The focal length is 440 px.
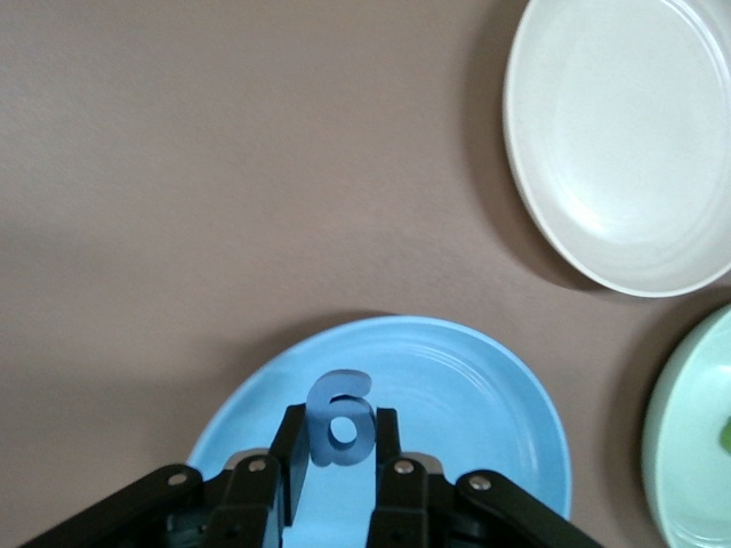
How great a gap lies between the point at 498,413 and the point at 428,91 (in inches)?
6.88

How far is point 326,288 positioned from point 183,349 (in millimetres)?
71

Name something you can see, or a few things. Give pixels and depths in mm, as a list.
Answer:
- blue plate [480,387]: 236 mm

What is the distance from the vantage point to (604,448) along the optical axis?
10.79 inches

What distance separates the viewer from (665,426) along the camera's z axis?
0.827 feet

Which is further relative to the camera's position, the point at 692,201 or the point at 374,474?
the point at 692,201

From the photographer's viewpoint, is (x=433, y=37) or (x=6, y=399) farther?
(x=433, y=37)

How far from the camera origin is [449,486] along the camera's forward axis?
4.63 inches

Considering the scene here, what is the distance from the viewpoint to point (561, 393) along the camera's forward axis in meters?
0.262

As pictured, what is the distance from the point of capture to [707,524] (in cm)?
28.8

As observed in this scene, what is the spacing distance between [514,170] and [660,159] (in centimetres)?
11.7

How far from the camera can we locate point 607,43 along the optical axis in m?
0.250

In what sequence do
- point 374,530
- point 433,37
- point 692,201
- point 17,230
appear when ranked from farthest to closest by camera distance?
point 692,201, point 433,37, point 17,230, point 374,530

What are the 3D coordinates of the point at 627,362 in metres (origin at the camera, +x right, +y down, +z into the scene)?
(0.162, 0.052, 0.275)

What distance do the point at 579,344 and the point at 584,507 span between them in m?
0.103

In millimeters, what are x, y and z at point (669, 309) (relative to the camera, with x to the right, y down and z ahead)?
(194, 20, 283)

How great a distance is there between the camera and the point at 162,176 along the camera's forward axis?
0.638 feet

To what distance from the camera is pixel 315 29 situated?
0.687 ft
